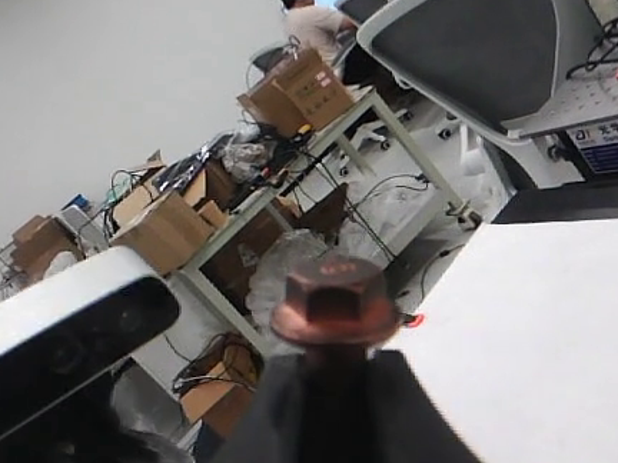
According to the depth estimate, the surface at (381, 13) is 1.37m from the camera.
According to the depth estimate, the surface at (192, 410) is 2.80m from the camera.
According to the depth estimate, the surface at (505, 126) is 1.54m from the camera.
